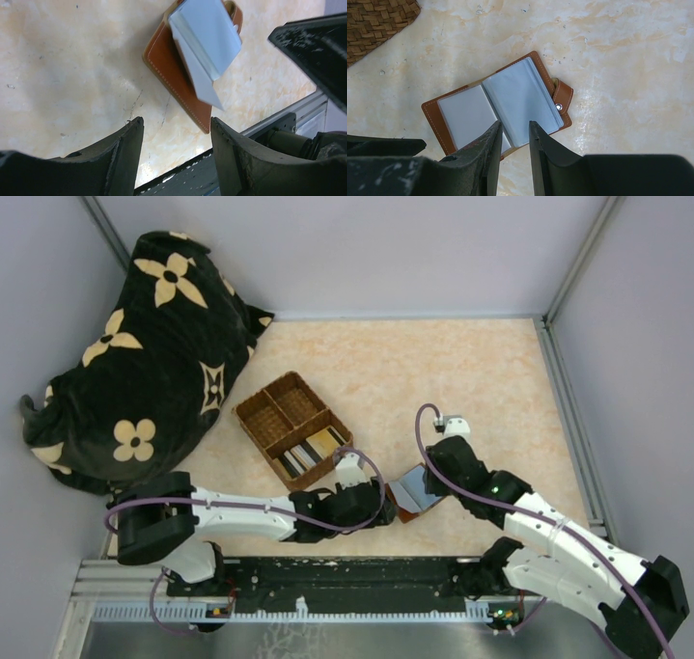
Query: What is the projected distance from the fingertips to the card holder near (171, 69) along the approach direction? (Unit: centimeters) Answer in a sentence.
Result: Measured along the approach axis, the fingertips are short of the card holder near (171, 69) by 3.0 centimetres.
